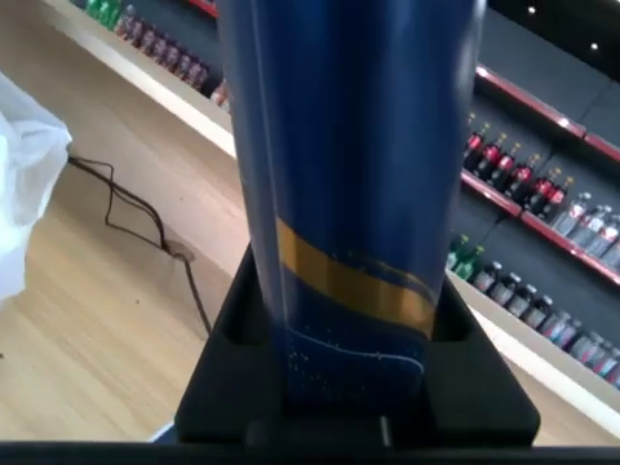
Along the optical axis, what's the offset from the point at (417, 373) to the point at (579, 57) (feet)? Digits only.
5.3
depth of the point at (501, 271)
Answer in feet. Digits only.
6.1
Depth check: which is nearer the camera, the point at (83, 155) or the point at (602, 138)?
point at (83, 155)
